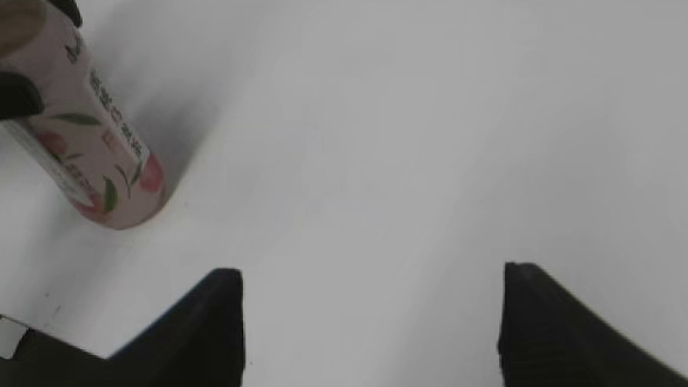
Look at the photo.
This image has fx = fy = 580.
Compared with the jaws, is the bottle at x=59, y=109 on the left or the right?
left

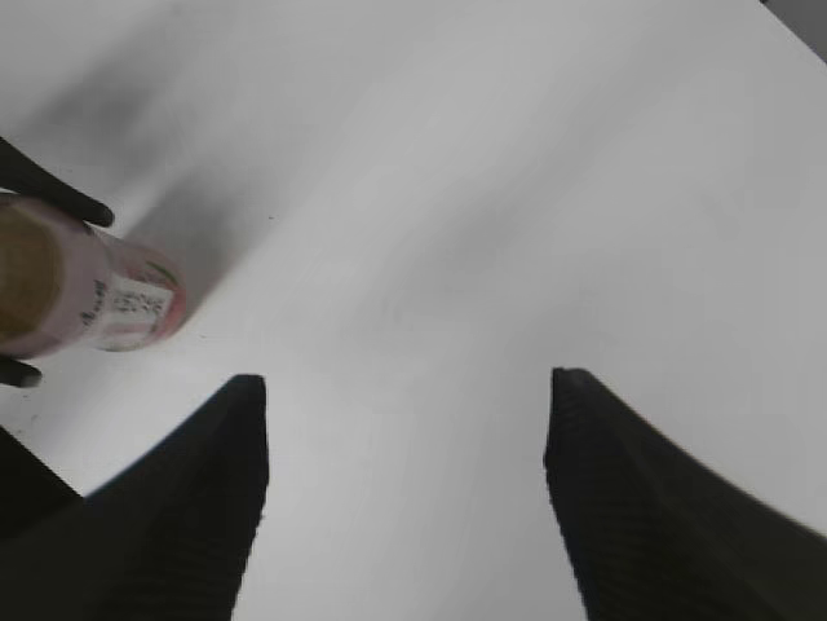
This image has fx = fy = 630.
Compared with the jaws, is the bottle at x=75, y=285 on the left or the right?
left

